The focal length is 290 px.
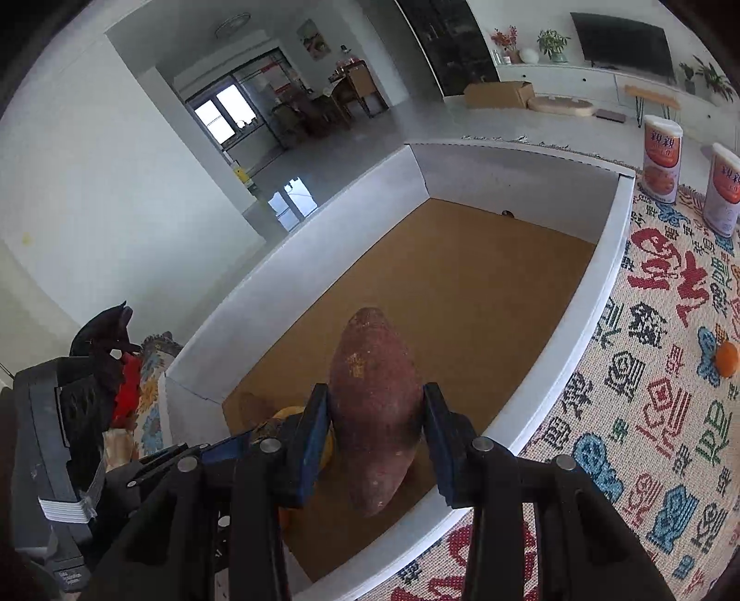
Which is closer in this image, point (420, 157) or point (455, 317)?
point (455, 317)

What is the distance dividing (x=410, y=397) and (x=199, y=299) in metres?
2.063

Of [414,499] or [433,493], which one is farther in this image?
[414,499]

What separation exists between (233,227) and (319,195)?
72.2 cm

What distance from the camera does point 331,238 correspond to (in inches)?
13.81

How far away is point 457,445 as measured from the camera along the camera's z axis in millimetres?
78

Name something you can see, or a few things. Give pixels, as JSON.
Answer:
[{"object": "patterned cloth", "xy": [648, 416]}, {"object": "orange", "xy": [726, 358]}]

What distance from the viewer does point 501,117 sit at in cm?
175.7

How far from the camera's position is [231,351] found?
0.328 m

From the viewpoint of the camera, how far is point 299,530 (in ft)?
0.659

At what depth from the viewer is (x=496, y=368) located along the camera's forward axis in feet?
0.734

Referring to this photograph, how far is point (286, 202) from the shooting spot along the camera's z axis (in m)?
2.309

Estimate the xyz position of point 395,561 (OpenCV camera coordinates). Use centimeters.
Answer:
(1.0, 11.0, 9.4)

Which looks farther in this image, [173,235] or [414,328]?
[173,235]

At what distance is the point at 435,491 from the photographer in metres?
0.108

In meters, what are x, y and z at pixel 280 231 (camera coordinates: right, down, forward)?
(-0.692, -0.639, 1.952)

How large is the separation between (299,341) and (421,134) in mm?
2413

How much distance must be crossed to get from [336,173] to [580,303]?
248.1 centimetres
